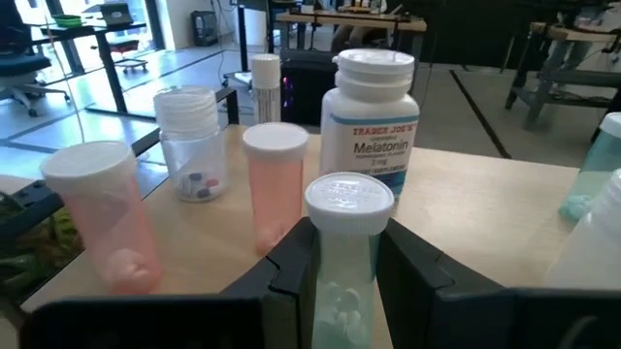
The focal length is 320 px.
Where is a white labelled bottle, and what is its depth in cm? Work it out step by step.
Pixel: (370, 108)
Endpoints: (322, 109), (415, 128)
Size in the image = √((415 − 322)² + (128 − 109)²) = 95 px
Physical size ≈ 5.1 cm
Distance from the camera = focal length × physical size ÷ size in the image = 320 × 5.1 ÷ 95 = 17.2 cm
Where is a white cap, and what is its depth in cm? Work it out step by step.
Pixel: (350, 199)
Endpoints: (307, 203), (393, 203)
Size in the image = 393 − 307 = 86 px
Physical size ≈ 2.5 cm
Distance from the camera = focal length × physical size ÷ size in the image = 320 × 2.5 ÷ 86 = 9.3 cm
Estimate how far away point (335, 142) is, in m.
0.17
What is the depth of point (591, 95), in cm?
276.5
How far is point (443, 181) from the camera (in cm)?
21.9
